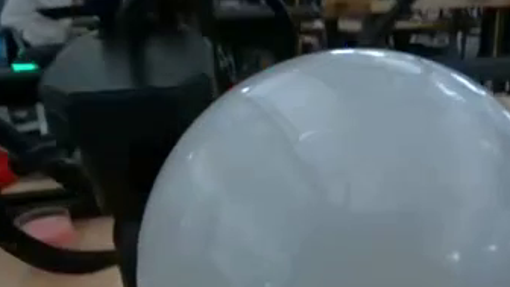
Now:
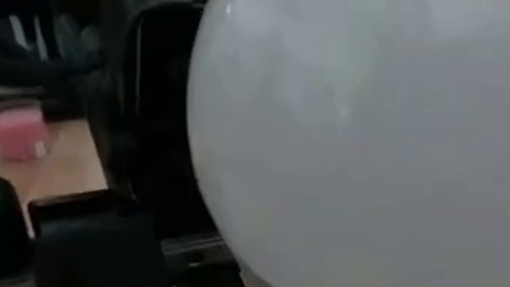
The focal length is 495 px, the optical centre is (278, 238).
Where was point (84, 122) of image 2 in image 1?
[108, 219]
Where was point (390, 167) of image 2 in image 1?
out of view
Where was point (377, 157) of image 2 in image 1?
out of view
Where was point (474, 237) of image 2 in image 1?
out of view
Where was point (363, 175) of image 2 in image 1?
out of view
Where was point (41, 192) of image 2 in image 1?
out of view
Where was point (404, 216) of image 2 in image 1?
out of view
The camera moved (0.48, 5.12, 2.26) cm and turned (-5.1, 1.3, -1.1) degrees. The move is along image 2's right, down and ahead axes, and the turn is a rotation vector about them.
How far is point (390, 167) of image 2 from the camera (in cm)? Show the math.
In image 1: out of view, so can't triangulate
Estimated depth ~ 5.4 cm
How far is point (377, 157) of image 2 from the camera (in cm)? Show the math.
In image 1: out of view, so can't triangulate
Estimated depth ~ 5.4 cm
